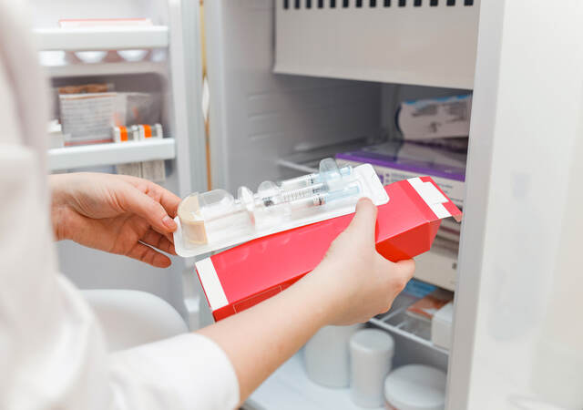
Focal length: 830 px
max dimension of the blister pack:
17.8 cm
the white plastic jar @ (370, 365) overall length:
9.5 cm
the red and white box @ (312, 244) compared to the white plastic jar @ (370, 365), nearer:
the red and white box
gripper opening for the white plastic jar @ (370, 365):
4.8 cm
